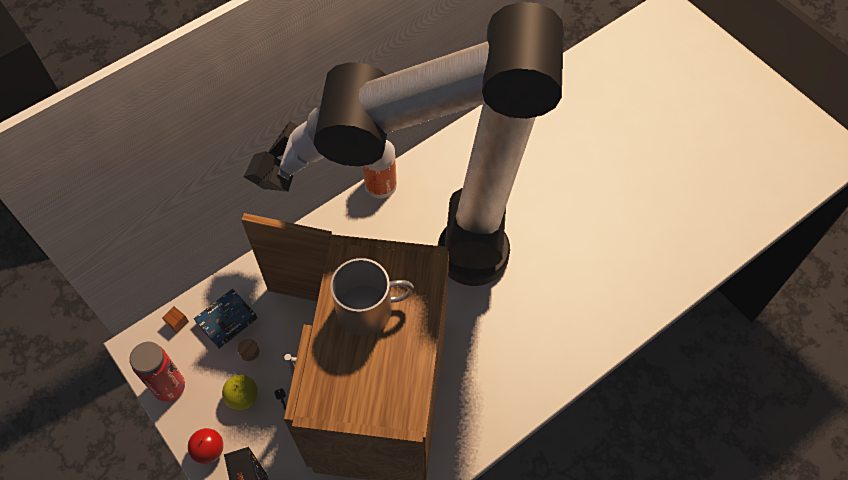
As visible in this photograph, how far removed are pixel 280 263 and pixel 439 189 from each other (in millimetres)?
406

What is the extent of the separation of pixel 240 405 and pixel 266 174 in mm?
415

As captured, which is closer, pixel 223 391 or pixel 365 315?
pixel 365 315

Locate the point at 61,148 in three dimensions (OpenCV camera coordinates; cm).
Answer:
(-70.3, -17.7, 168.3)

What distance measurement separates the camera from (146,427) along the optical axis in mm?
2449

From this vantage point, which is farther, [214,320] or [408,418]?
[214,320]

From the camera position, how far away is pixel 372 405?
1295 millimetres

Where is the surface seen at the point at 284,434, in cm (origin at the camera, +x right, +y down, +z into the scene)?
(-25.1, 34.9, 156.0)

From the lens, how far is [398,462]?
4.556ft

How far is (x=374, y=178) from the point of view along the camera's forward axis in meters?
1.733

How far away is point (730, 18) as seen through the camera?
1.977m

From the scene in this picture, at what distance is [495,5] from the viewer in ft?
7.525

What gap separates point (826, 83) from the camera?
185.2 centimetres

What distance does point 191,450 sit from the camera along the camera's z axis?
1.497 metres

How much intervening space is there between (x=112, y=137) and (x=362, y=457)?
2.777 ft

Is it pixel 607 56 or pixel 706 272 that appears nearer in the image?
pixel 706 272

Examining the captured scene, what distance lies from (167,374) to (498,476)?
1165 mm
